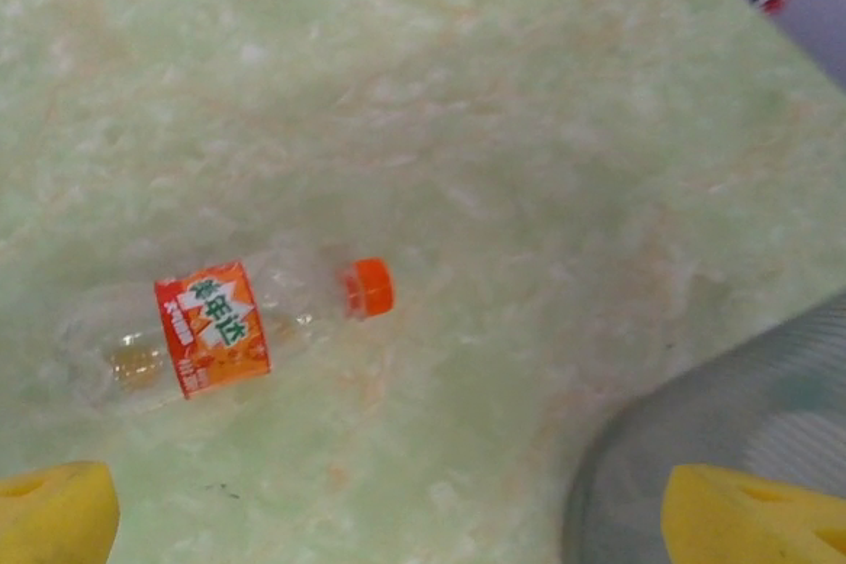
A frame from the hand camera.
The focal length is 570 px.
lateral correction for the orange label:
left
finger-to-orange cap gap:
7.7 inches
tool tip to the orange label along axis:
5.6 inches
